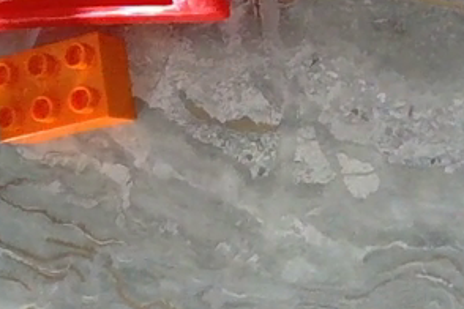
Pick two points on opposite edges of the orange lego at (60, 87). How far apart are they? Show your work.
True size ≈ 3.3 cm
Edges: (51, 45), (71, 132)
Size in the image = sqrt((71 - 51)^2 + (132 - 45)^2) = 89 px
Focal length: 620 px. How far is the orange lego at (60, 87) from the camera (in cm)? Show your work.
Depth = focal length * true size / size in the image = 620 * 3.3 / 89 = 23.0 cm
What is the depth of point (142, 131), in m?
0.232
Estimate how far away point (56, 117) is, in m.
0.220
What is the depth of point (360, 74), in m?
0.210
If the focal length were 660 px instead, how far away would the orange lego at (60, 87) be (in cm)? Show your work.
Depth = focal length * true size / size in the image = 660 * 3.3 / 89 = 24.5 cm
